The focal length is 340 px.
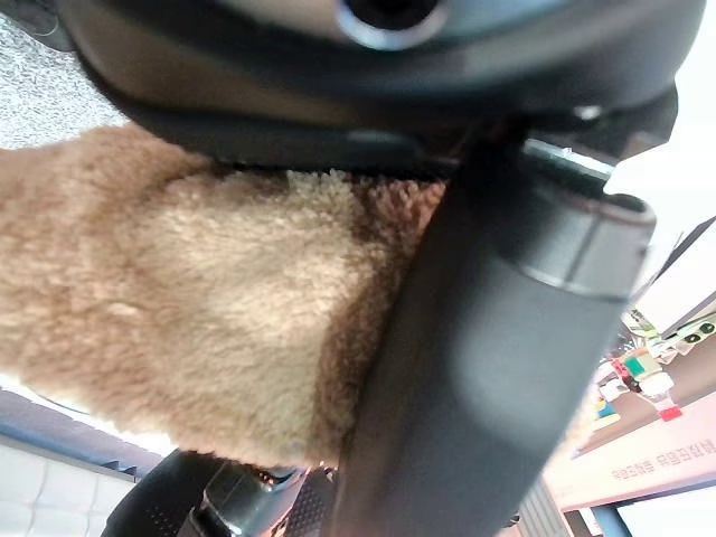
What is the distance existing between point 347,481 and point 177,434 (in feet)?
0.128

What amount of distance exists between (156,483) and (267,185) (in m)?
0.194

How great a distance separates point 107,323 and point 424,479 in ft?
0.243

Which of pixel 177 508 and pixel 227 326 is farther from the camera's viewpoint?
pixel 177 508

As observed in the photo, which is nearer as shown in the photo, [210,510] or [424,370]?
[424,370]

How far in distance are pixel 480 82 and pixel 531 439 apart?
0.059 meters

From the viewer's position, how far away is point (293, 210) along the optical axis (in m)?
0.072

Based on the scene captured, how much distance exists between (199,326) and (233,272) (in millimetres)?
14

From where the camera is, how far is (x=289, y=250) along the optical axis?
0.073m

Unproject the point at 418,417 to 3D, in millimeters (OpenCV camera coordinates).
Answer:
(8, 26, 67)

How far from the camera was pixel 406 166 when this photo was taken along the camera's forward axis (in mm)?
64

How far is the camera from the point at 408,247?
7.3 centimetres

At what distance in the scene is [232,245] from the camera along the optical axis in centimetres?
7.4

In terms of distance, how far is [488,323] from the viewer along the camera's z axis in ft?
0.192

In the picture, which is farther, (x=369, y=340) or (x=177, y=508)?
(x=177, y=508)

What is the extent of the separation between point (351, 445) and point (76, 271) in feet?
0.231

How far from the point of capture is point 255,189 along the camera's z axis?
7.2cm

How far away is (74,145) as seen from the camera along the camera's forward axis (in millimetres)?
76

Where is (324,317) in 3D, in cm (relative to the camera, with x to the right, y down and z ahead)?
(-1.1, 0.7, 7.3)

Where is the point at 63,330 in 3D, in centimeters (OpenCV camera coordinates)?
(-6.6, 1.0, 7.2)

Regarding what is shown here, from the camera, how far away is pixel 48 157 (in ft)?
0.246
